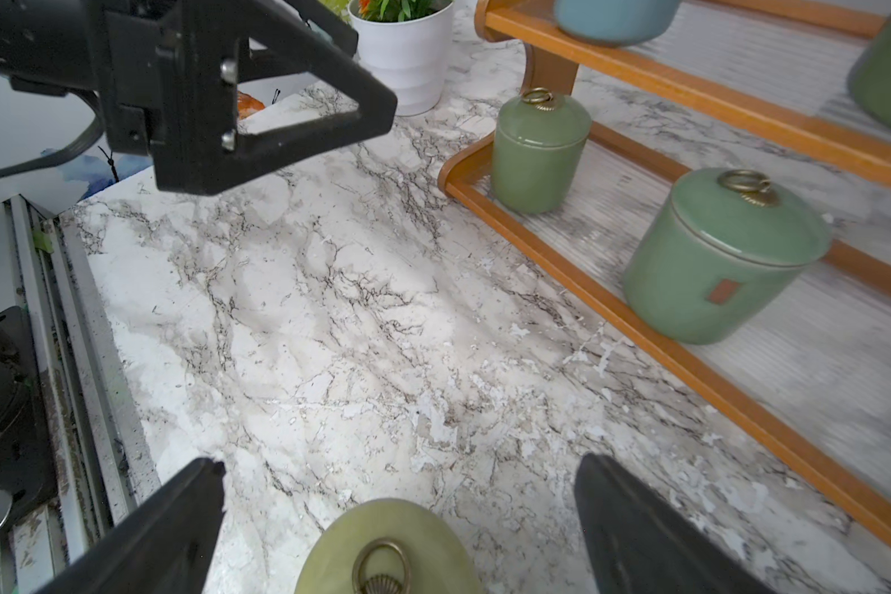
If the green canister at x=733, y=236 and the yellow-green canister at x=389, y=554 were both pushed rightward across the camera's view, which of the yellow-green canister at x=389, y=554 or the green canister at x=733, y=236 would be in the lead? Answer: The green canister.
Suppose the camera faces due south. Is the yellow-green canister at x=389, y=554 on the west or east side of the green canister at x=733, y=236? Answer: East.
